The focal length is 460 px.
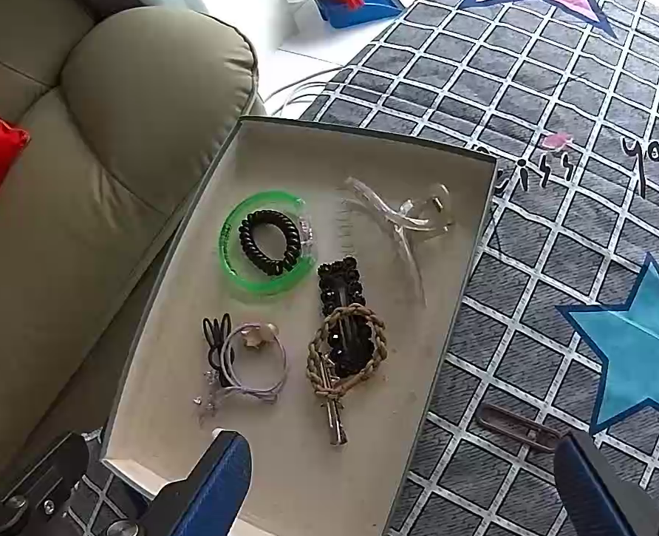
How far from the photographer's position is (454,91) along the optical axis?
0.361 meters

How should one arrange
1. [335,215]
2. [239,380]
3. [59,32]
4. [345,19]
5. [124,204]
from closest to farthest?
[239,380]
[335,215]
[124,204]
[59,32]
[345,19]

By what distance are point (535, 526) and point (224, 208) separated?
1.084 feet

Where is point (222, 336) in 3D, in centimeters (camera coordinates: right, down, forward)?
(-8.0, 4.8, 32.6)

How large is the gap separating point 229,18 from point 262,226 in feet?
3.012

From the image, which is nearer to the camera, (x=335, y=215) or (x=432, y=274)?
(x=432, y=274)

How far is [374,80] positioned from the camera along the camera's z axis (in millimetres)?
386

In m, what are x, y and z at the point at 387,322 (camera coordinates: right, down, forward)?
(0.038, 0.036, 0.300)

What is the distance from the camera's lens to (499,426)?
26.0 centimetres

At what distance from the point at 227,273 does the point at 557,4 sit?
0.427 m

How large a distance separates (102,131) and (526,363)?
0.607 m

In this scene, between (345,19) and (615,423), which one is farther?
(345,19)

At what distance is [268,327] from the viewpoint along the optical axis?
0.311 m

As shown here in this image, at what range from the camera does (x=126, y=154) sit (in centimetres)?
53.9

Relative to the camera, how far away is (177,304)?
34.4 cm

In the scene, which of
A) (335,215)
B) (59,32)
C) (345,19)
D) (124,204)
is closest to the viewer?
(335,215)

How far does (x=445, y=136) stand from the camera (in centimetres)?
34.4

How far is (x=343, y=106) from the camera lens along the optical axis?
0.382 metres

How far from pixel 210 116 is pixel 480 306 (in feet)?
1.356

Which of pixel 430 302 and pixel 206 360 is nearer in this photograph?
pixel 430 302

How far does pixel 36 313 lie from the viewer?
543 mm

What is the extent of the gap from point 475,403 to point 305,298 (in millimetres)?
137

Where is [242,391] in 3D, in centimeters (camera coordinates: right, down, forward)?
(-6.1, 8.3, 30.2)
